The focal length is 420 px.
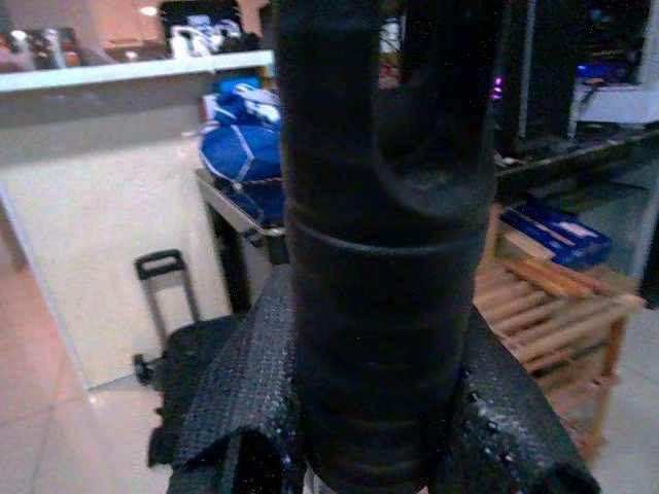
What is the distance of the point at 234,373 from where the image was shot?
0.201 feet

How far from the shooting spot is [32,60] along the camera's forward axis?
49.54 inches

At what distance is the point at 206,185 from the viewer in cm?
121.5

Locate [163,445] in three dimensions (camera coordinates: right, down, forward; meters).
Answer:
(-0.476, 0.584, 1.190)

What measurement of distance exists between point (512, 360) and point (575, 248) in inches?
46.78

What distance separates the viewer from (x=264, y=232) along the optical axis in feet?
2.523

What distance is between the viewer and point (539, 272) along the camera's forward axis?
948 mm

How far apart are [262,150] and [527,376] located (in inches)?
42.04

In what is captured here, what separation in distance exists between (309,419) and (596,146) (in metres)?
1.289

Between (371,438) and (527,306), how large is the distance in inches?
36.59

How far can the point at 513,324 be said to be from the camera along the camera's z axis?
0.833 meters

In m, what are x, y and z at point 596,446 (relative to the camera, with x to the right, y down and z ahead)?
(0.626, 0.478, 0.969)

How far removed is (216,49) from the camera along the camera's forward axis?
1478 mm

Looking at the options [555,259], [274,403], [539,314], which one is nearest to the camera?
[274,403]

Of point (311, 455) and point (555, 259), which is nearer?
point (311, 455)

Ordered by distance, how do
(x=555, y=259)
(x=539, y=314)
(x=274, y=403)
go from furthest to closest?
(x=555, y=259), (x=539, y=314), (x=274, y=403)

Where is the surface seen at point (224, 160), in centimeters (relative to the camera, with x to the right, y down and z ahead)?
(-27.2, -21.3, 108.8)

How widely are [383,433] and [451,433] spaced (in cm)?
1.1

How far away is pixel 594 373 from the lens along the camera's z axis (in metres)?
0.945

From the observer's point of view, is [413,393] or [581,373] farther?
[581,373]

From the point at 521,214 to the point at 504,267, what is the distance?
11.80 inches

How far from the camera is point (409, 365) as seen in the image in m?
0.058
